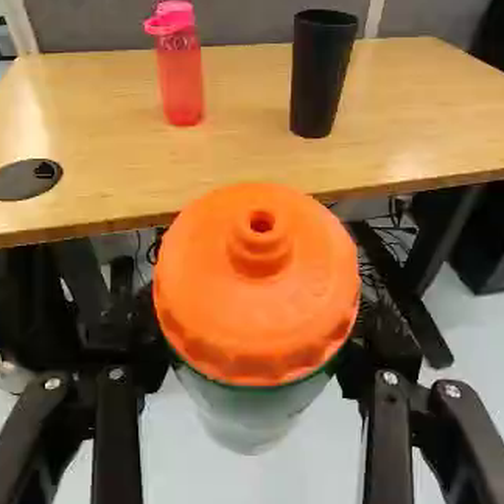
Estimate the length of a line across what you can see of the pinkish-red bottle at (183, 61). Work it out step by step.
Physical size ≈ 6.2 cm
Opposite edges: (158, 66), (199, 59)
Apparent size = sqrt((199 - 158)^2 + (66 - 59)^2) = 42 px
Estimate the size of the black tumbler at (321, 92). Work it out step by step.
Physical size ≈ 18.5 cm
Opposite edges: (319, 138), (326, 9)
Apparent size = sqrt((326 - 319)^2 + (138 - 9)^2) = 129 px
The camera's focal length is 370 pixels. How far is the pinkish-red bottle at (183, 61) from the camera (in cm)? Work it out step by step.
Distance = focal length * physical size / apparent size = 370 * 6.2 / 42 = 54.6 cm
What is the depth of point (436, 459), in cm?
11.2
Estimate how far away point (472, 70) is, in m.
0.84
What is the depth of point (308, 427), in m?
0.90
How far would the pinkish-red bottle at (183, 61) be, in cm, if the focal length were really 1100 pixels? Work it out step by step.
Distance = focal length * physical size / apparent size = 1100 * 6.2 / 42 = 162.4 cm
